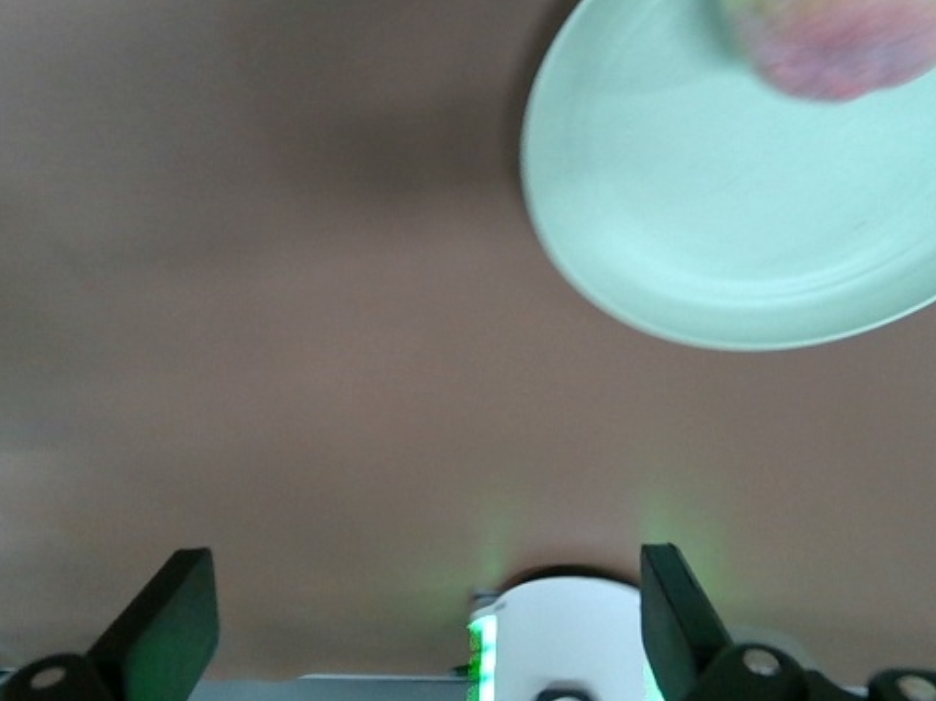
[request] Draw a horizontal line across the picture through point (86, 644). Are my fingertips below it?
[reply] No.
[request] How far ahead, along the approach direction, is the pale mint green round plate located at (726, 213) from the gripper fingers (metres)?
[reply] 0.188 metres.
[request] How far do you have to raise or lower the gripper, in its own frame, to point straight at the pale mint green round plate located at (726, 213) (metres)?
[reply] Up: 0.078 metres.
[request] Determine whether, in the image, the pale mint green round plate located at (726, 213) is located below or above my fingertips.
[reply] Above.
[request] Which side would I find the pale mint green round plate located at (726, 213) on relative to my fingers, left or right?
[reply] Right.
